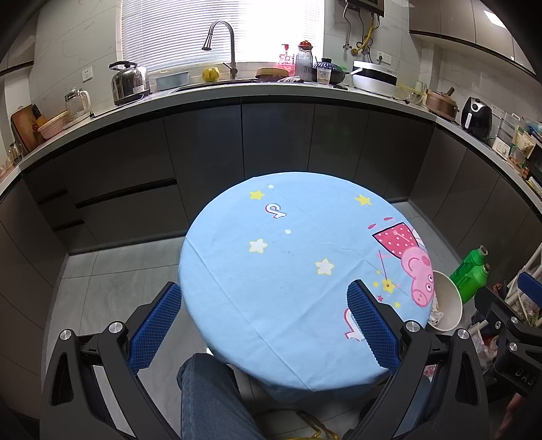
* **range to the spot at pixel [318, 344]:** 11 in
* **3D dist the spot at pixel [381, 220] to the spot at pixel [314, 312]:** 12 in
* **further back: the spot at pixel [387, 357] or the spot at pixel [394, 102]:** the spot at pixel [394, 102]
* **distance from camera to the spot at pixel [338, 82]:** 40 in
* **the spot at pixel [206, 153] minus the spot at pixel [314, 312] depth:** 22 in
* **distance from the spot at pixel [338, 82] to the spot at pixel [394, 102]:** 15 in
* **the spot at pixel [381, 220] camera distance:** 19 in
